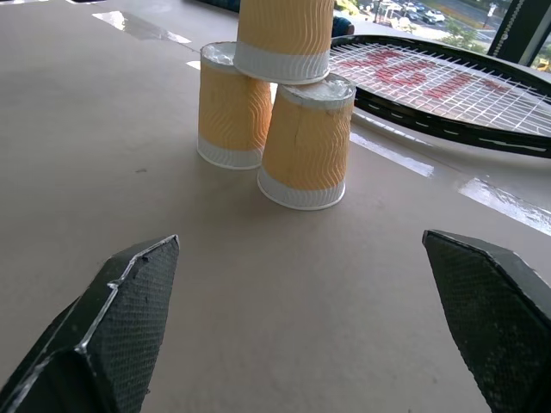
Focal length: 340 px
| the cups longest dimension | 9 cm |
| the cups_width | 6 cm |
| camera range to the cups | 23 cm |
